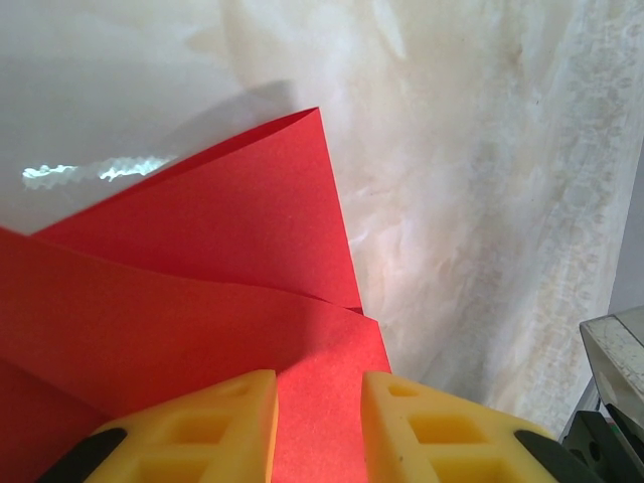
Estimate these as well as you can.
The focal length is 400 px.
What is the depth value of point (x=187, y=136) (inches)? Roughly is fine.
3 in
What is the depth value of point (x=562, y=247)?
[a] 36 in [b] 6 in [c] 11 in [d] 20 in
c
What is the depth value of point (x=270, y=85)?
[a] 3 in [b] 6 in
a
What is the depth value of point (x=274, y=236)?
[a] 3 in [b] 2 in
a
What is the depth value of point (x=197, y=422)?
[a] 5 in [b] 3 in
b
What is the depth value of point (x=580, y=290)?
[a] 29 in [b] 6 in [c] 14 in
c
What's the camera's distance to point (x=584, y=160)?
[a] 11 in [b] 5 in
a
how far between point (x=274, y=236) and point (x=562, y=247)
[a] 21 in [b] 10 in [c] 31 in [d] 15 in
b
